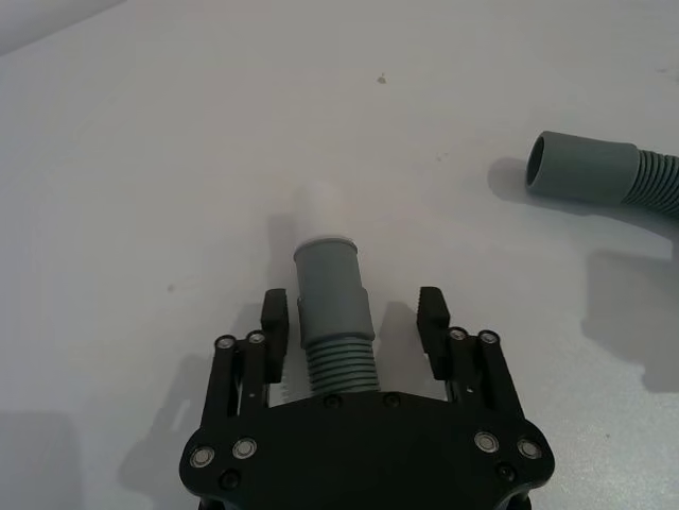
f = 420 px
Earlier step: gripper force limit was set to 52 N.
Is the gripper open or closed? The gripper is open.
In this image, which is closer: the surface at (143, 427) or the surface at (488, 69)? The surface at (143, 427)
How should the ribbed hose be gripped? Gently, by its smooth end cuff.
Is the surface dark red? No, it's pale.
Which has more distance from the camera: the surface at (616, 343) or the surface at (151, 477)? The surface at (616, 343)
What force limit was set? 52 N
